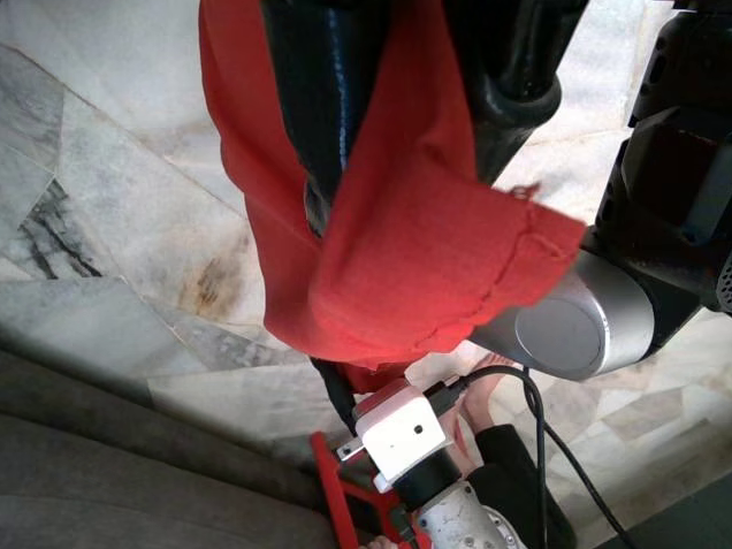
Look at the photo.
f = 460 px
Prompt: Looking at this photo, what's the depth of the surface at (437, 153)?
Response: 5.6 centimetres.

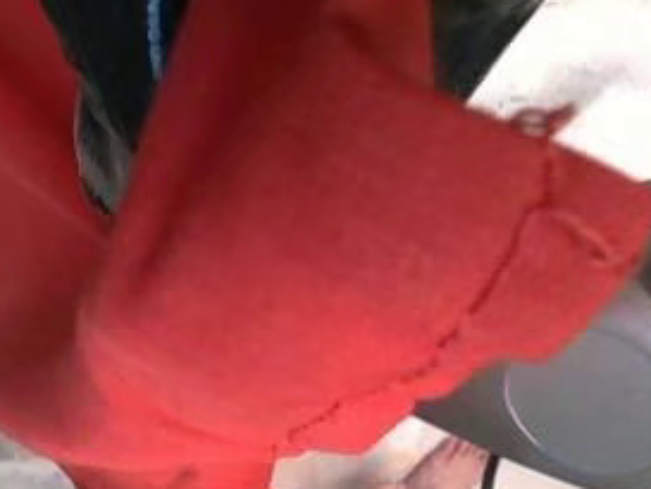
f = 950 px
Prompt: Looking at this photo, what's the depth of the surface at (416, 459)?
Response: 128.8 centimetres.

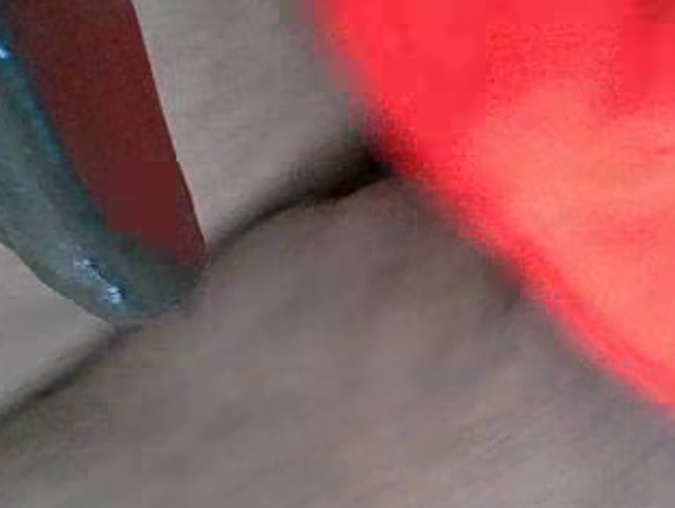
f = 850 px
Prompt: Looking at this photo, what's the depth of the surface at (441, 506)?
Response: 25.4 centimetres.

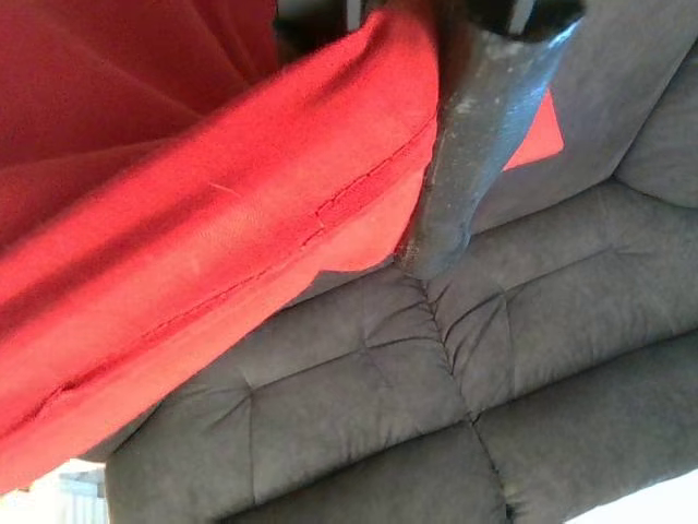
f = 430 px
Prompt: Looking at this photo, what's the depth of the surface at (378, 427)?
Response: 81.8 centimetres.

